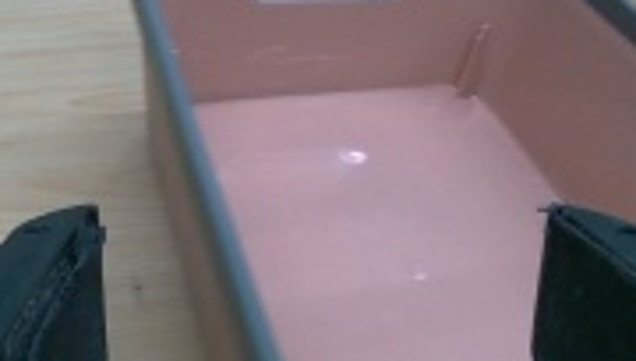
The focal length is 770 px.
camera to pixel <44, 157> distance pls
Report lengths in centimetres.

Approx. 32.4 centimetres

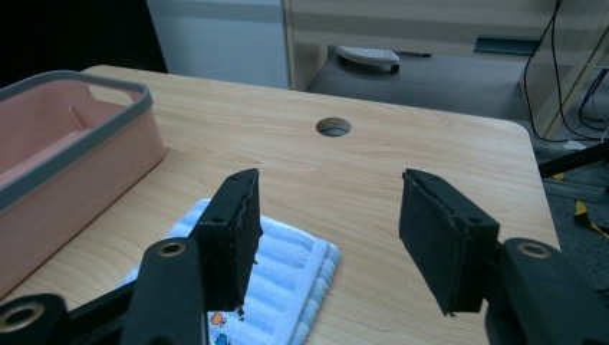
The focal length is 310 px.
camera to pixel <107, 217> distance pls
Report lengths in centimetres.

Approx. 33.0 centimetres

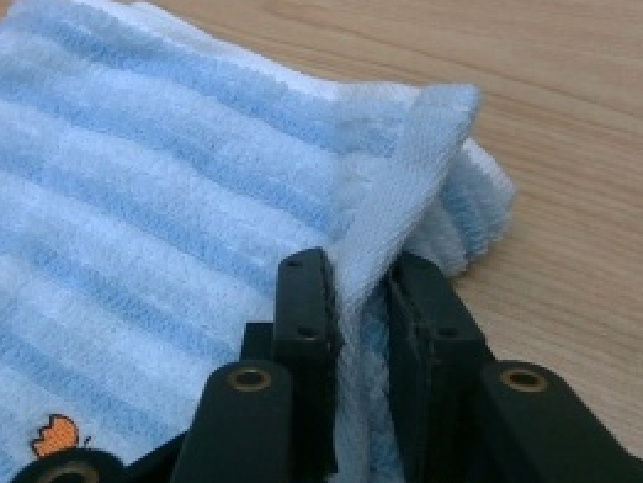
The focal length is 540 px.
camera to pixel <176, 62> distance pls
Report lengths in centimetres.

Approx. 13.3 centimetres

